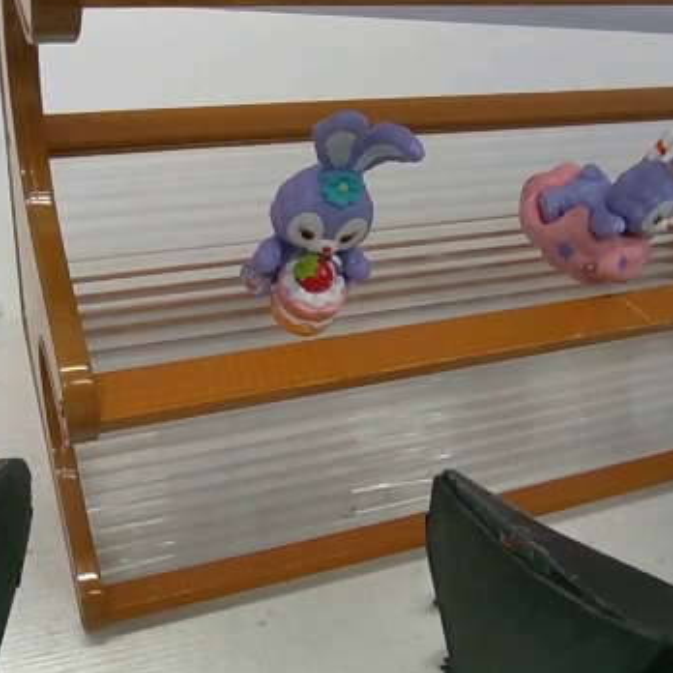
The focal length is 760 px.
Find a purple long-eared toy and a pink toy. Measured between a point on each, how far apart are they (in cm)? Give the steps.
Purple long-eared toy: at (321, 211), depth ≈ 25.5 cm
Pink toy: at (592, 260), depth ≈ 31.1 cm
Gap across the image ≈ 11.7 cm
Depth gap = 31.1 - 25.5 = 5.6 cm
Straight-line distance = √(gap across the image² + depth gap²) = √(11.7² + 5.6²) = 13.0 cm
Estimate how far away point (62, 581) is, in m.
0.383
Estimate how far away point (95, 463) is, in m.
0.413
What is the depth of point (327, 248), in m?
0.266
